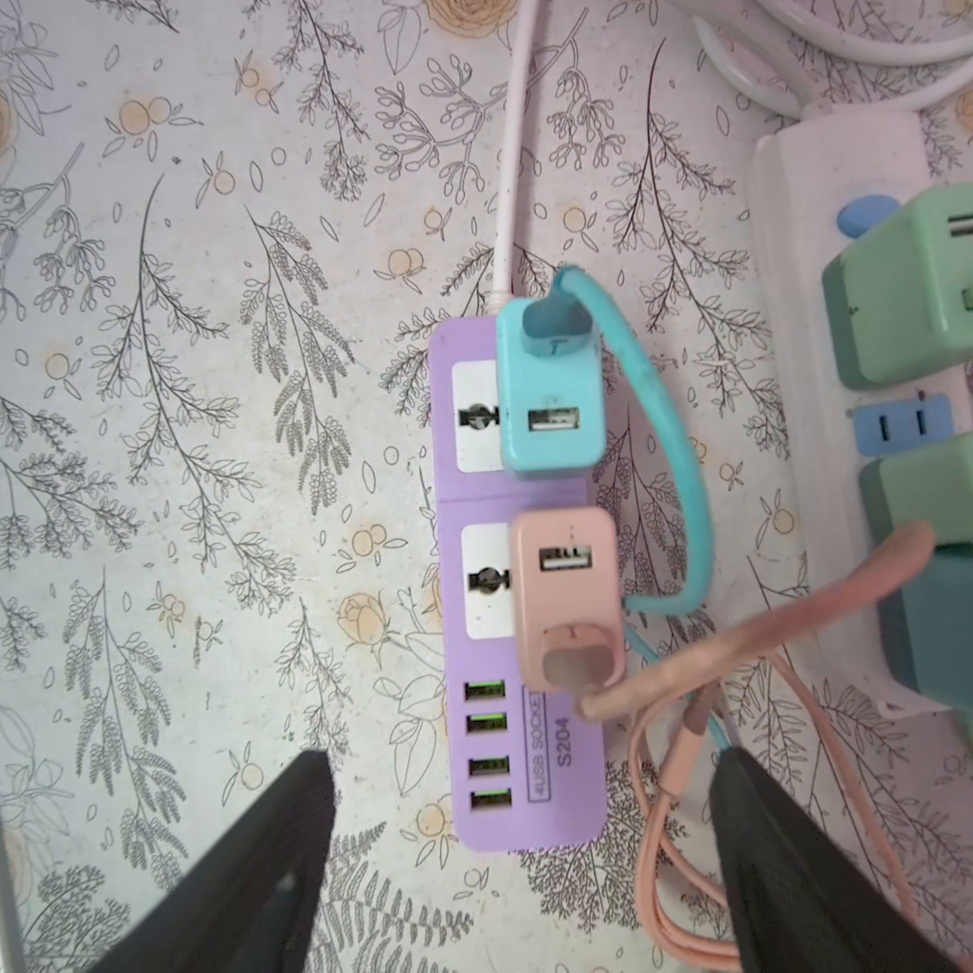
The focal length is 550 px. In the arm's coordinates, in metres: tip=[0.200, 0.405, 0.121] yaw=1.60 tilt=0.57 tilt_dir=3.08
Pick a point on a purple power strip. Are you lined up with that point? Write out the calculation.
Purple power strip: at (550, 812)
Spot straight below the gripper: (511, 677)
Gap right in the image ≈ 0.012 m
Gap up in the image ≈ -0.039 m
Image right, in the arm's axes = (cos(yaw), sin(yaw)) = (cos(1.60), sin(1.60)) = (-0.029, 1.000)
Image up, in the arm's axes = (-sin(yaw), cos(yaw)) = (-1.000, -0.029)
Move = gap right × image right + gap up × image up = 0.012 × (-0.029, 1.000) + (-0.039) × (-1.000, -0.029) = (0.039, 0.013) m
New position = tip + move = (0.200, 0.405) + (0.039, 0.013) = (0.239, 0.418) m
Length of the move = √(0.039² + 0.013²) = 0.041 m
Lined up (within 0.02 m)? 0.041 ≥ 0.02, so no
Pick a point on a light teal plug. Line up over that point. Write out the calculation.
Light teal plug: at (906, 329)
Spot straight below the gripper: (511, 677)
Gap right in the image ≈ 0.106 m
Gap up in the image ≈ 0.094 m
Image right, in the arm's axes = (cos(yaw), sin(yaw)) = (cos(1.60), sin(1.60)) = (-0.029, 1.000)
Image up, in the arm's axes = (-sin(yaw), cos(yaw)) = (-1.000, -0.029)
Move = gap right × image right + gap up × image up = 0.106 × (-0.029, 1.000) + 0.094 × (-1.000, -0.029) = (-0.097, 0.103) m
New position = tip + move = (0.200, 0.405) + (-0.097, 0.103) = (0.103, 0.508) m
Length of the move = √((-0.097)² + 0.103²) = 0.141 m
Already lined up (within 0.02 m)? 0.141 ≥ 0.02, so no
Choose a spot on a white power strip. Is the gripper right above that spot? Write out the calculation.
White power strip: at (842, 156)
Spot straight below the gripper: (511, 677)
Gap right in the image ≈ 0.111 m
Gap up in the image ≈ 0.162 m
Image right, in the arm's axes = (cos(yaw), sin(yaw)) = (cos(1.60), sin(1.60)) = (-0.029, 1.000)
Image up, in the arm's axes = (-sin(yaw), cos(yaw)) = (-1.000, -0.029)
Move = gap right × image right + gap up × image up = 0.111 × (-0.029, 1.000) + 0.162 × (-1.000, -0.029) = (-0.165, 0.106) m
New position = tip + move = (0.200, 0.405) + (-0.165, 0.106) = (0.035, 0.511) m
Length of the move = √((-0.165)² + 0.106²) = 0.196 m
Lined up (within 0.02 m)? 0.196 ≥ 0.02, so no
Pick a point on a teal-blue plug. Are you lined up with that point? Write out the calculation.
Teal-blue plug: at (550, 342)
Spot straight below the gripper: (511, 677)
Gap right in the image ≈ 0.006 m
Gap up in the image ≈ 0.083 m
Image right, in the arm's axes = (cos(yaw), sin(yaw)) = (cos(1.60), sin(1.60)) = (-0.029, 1.000)
Image up, in the arm's axes = (-sin(yaw), cos(yaw)) = (-1.000, -0.029)
Move = gap right × image right + gap up × image up = 0.006 × (-0.029, 1.000) + 0.083 × (-1.000, -0.029) = (-0.083, 0.004) m
New position = tip + move = (0.200, 0.405) + (-0.083, 0.004) = (0.117, 0.409) m
Length of the move = √((-0.083)² + 0.004²) = 0.083 m
Lined up (within 0.02 m)? 0.083 ≥ 0.02, so no
